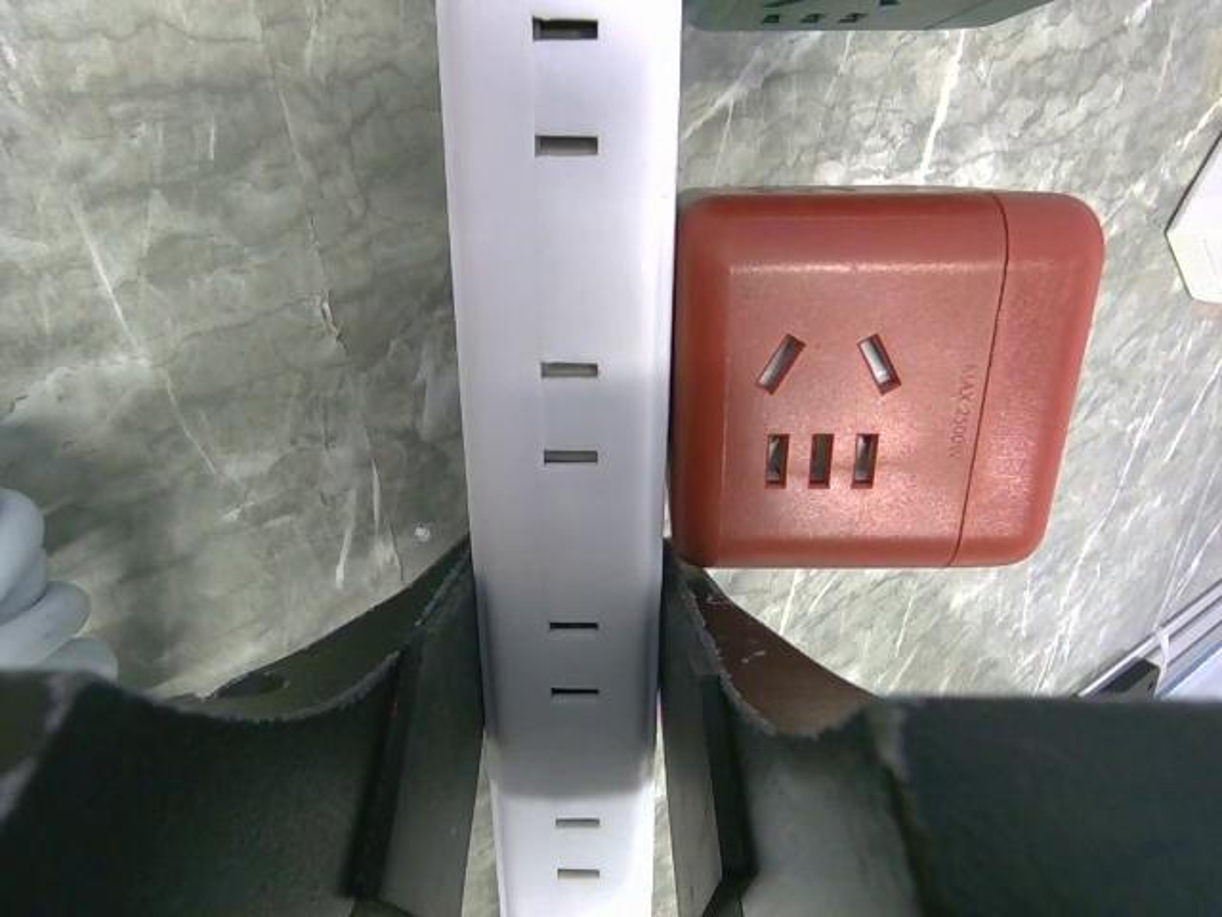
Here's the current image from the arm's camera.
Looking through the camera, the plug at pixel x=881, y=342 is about 10.1 cm away.
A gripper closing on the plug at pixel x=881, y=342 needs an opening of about 5.7 cm.
